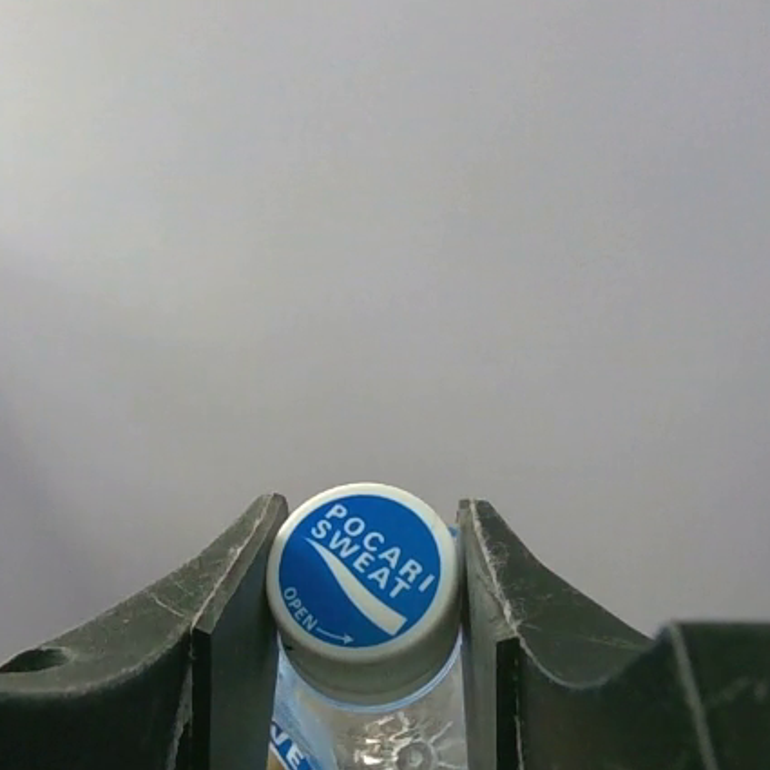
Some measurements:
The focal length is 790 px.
[request] I'm about to grab the blue label at <359, 566>. How wide is it (m)?
[reply] roughly 0.025 meters
[request] How far is the blue label at <359, 566> from me, looking through this camera (m)?
[reply] roughly 0.120 meters
